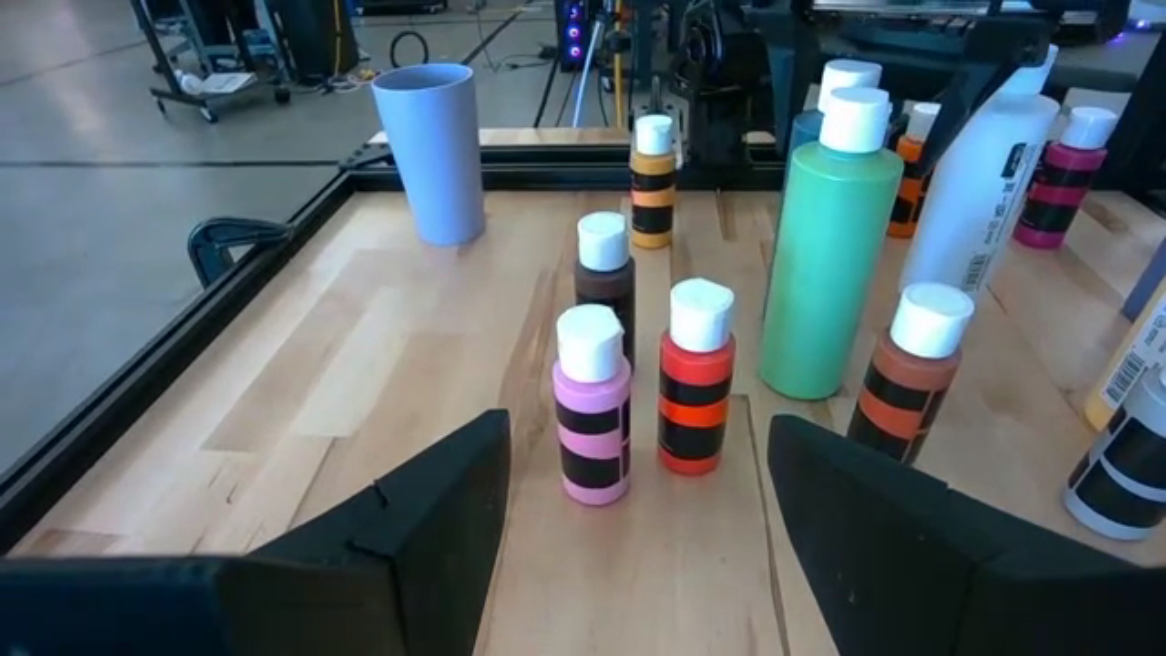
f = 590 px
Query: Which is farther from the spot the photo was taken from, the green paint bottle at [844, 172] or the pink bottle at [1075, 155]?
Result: The pink bottle.
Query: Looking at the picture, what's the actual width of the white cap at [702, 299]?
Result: Around 2.5 centimetres.
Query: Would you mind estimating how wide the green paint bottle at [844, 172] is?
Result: Around 4.6 centimetres.
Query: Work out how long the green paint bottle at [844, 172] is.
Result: Around 16.3 centimetres.
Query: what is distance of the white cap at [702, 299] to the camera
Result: Around 24.8 centimetres.
